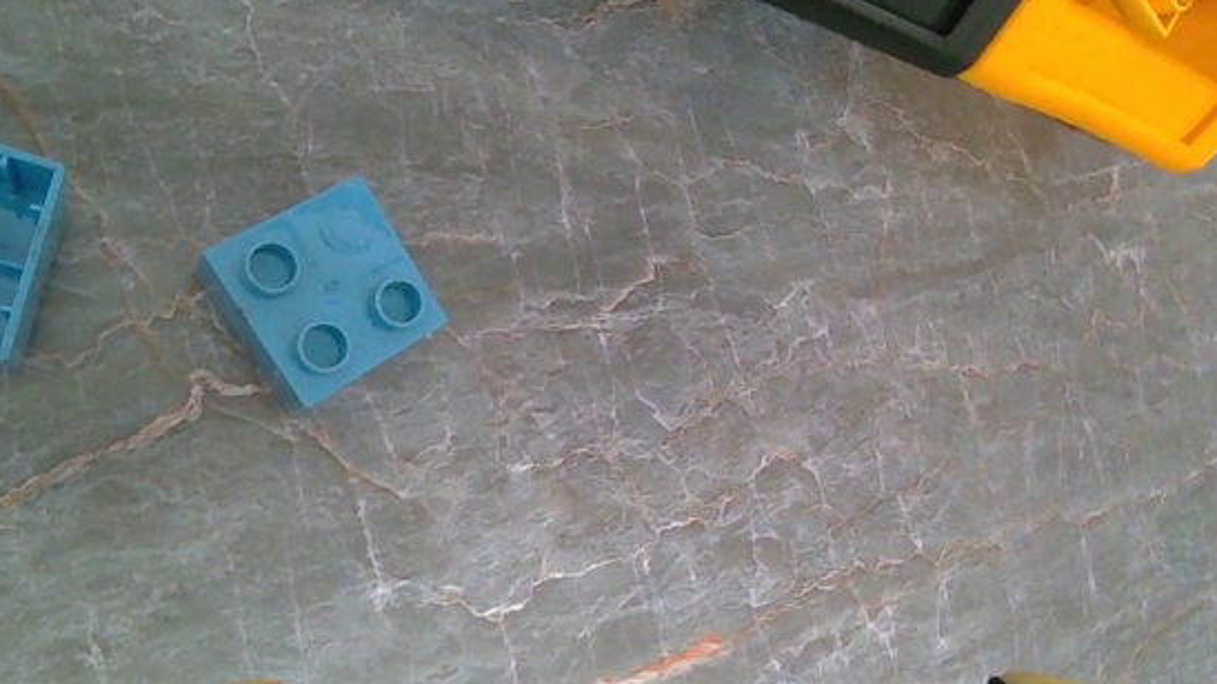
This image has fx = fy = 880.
Relative to the small blue brick at pixel (318, 287), is the camera's pointing error a leftward one?
Answer:
no
Which half of a non-mirrored copy of this photo contains the small blue brick at pixel (318, 287), left or right?
Answer:
left
